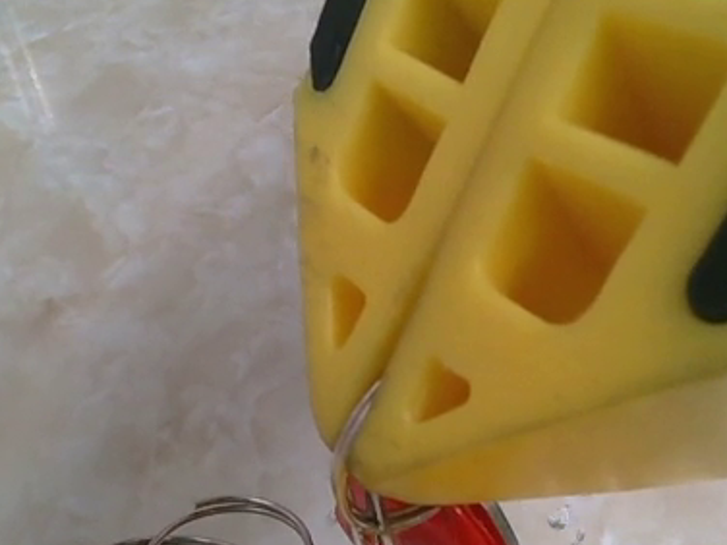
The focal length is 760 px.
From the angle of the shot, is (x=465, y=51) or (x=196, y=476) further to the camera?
(x=196, y=476)

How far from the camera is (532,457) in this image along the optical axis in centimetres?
5.9

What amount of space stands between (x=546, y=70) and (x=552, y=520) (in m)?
0.22

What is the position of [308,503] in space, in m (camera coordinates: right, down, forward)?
(-0.018, 0.077, 0.250)

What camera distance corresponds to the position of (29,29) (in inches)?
19.10

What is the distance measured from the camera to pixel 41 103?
16.75 inches

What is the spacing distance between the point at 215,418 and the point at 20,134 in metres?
0.22

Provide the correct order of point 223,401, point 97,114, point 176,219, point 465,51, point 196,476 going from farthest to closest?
point 97,114 > point 176,219 > point 223,401 > point 196,476 > point 465,51

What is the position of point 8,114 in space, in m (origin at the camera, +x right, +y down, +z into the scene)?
(-0.192, -0.085, 0.418)

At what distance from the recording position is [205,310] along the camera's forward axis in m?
0.31

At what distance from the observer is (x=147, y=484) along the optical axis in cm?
25.7

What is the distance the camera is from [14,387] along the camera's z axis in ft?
0.94

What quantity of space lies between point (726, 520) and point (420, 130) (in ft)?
0.75

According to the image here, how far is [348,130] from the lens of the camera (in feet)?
0.24

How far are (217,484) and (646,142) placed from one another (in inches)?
8.88

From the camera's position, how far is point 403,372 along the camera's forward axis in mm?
64

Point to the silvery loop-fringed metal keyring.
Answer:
(194,542)

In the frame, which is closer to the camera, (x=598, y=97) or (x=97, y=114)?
(x=598, y=97)
